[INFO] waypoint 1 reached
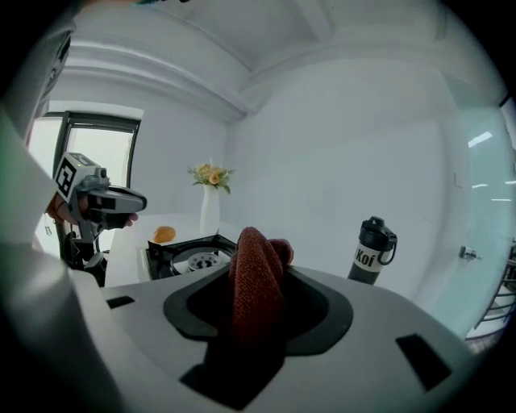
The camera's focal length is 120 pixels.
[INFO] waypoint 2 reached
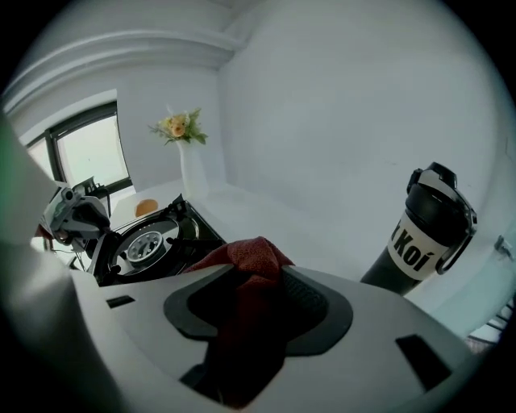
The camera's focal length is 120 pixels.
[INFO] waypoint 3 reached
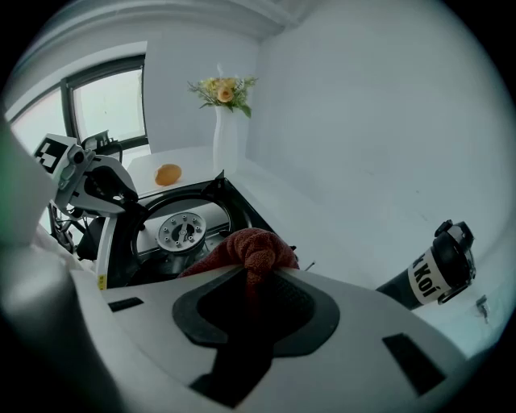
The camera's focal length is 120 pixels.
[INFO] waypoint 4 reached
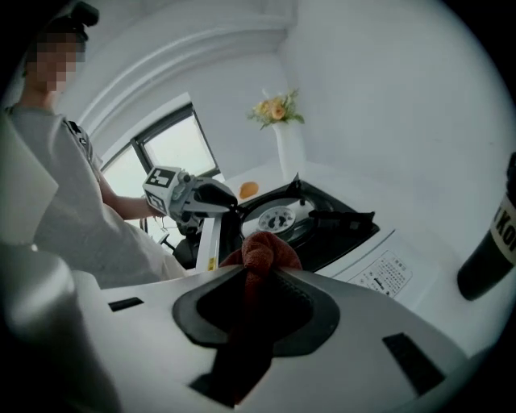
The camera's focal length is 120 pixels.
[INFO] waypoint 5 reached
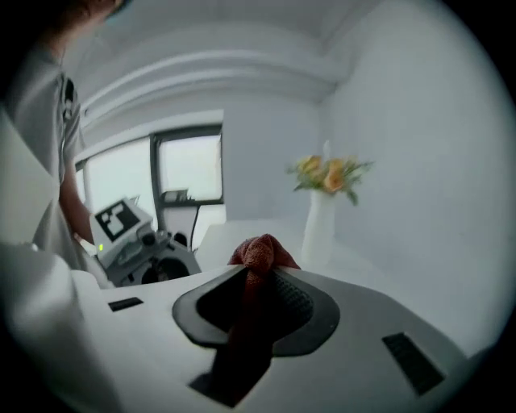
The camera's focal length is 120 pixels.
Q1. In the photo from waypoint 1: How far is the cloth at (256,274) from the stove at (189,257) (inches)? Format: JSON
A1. {"value_in": 8.9}

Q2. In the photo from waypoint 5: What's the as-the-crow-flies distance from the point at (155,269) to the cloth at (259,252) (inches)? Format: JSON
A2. {"value_in": 5.8}

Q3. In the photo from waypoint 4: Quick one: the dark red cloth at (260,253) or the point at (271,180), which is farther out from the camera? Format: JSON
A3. {"value": "point at (271,180)"}

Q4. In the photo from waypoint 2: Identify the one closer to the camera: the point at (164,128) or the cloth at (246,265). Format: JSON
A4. {"value": "cloth at (246,265)"}

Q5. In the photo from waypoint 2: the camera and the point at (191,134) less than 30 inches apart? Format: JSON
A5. {"value": true}

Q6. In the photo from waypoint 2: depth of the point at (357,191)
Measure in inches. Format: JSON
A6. {"value_in": 21.6}

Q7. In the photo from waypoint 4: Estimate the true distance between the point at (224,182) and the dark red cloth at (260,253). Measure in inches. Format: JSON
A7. {"value_in": 32.3}

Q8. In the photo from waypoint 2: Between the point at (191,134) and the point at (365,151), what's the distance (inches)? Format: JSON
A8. {"value_in": 29.9}

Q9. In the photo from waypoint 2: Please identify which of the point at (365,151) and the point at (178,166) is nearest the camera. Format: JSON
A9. {"value": "point at (365,151)"}

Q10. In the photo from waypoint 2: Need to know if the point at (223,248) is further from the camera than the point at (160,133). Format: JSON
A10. {"value": false}

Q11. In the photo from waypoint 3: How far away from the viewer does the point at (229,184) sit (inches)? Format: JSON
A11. {"value_in": 9.3}

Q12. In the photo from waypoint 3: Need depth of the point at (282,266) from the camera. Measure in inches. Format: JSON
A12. {"value_in": 4.0}

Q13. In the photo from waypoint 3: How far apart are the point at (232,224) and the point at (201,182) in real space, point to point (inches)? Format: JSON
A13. {"value_in": 5.0}

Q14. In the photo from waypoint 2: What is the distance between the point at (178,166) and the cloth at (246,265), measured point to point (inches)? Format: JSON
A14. {"value_in": 51.9}

